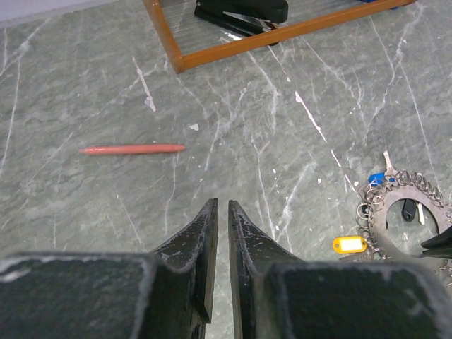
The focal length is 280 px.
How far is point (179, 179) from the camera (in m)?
0.391
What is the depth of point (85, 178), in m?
0.376
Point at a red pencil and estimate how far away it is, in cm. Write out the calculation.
Location: (167, 147)
Edge pixels: (79, 151), (184, 147)
Apparent span = √((184 - 79)² + (151 - 147)²) = 105 px
Actual span ≈ 14.6 cm
Depth = focal length × actual span / apparent span = 280 × 14.6 / 105 = 38.9 cm
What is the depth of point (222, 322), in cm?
34.4
